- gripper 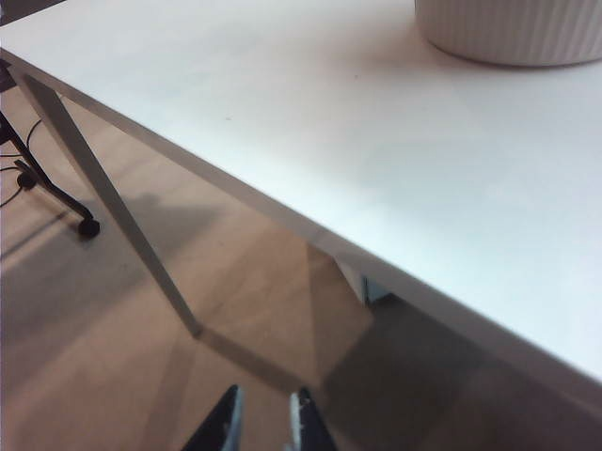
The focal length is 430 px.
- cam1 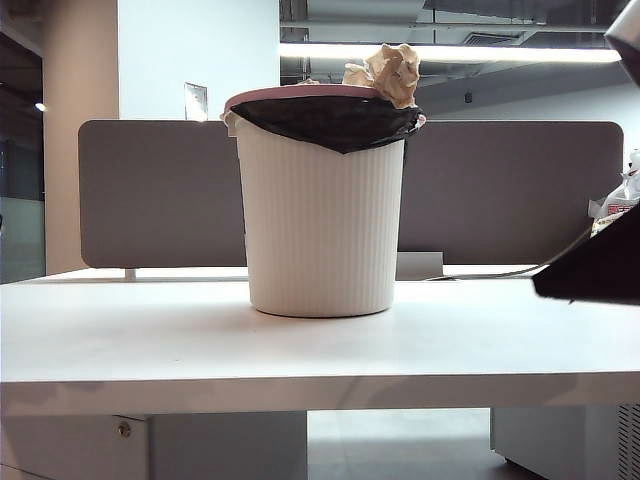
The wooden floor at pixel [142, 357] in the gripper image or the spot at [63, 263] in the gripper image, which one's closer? The wooden floor at pixel [142, 357] in the gripper image.
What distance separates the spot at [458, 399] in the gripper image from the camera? 89.2 cm.
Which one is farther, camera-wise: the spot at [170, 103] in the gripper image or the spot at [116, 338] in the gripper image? The spot at [116, 338] in the gripper image.
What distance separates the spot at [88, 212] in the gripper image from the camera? 142.4 cm.
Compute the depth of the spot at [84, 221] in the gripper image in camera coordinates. 141.2 cm.
